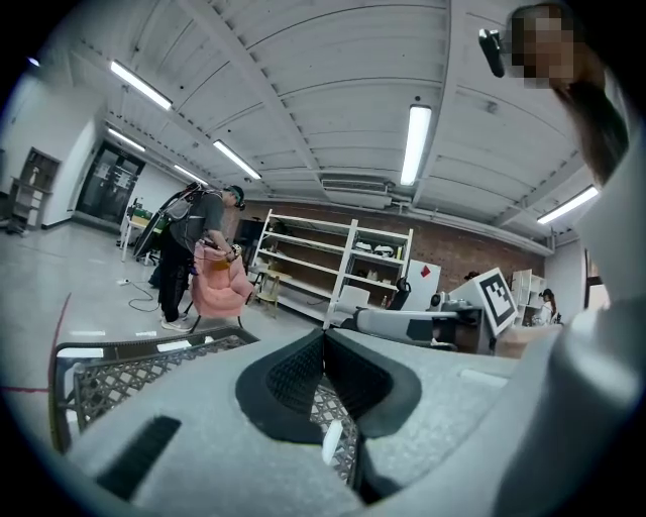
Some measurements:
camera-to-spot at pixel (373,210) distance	3.19 metres
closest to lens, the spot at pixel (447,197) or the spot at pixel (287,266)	the spot at pixel (447,197)
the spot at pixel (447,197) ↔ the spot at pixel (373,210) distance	1.55 metres
